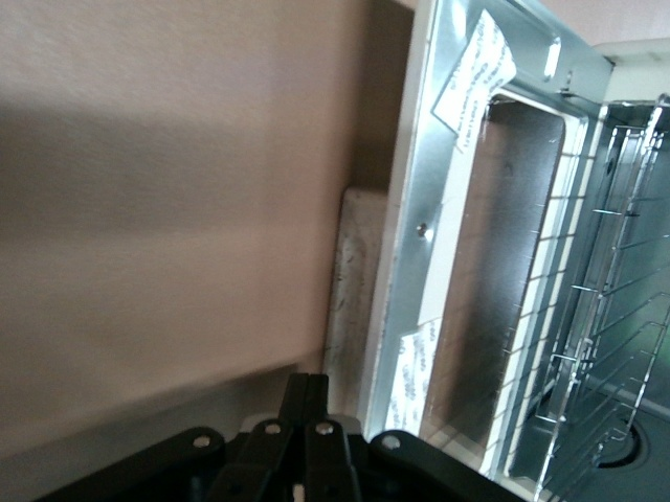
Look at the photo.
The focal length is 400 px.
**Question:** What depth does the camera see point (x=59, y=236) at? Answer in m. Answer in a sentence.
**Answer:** The depth of point (x=59, y=236) is 0.094 m.

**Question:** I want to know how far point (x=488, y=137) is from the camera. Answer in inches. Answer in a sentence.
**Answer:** The camera is separated from point (x=488, y=137) by 8.8 in.

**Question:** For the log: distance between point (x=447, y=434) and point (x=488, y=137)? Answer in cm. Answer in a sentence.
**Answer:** The distance of point (x=447, y=434) from point (x=488, y=137) is about 20.5 cm.

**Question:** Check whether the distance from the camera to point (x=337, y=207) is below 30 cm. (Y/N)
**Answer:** Y

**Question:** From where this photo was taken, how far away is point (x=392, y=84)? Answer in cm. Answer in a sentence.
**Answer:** Point (x=392, y=84) sits 16.1 cm from the camera.

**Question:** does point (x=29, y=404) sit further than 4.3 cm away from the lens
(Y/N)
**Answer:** Y

